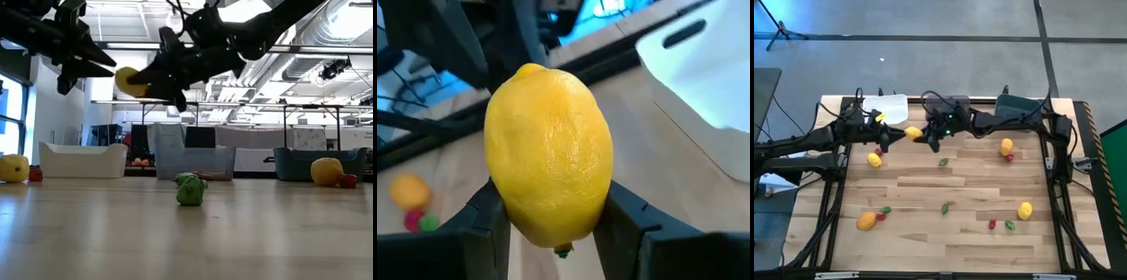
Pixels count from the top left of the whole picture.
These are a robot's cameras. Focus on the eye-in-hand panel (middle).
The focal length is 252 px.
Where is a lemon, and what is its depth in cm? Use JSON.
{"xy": [548, 155], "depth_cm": 7.5}
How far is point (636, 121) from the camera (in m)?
0.34
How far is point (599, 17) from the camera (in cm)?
241.3
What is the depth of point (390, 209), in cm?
44.1
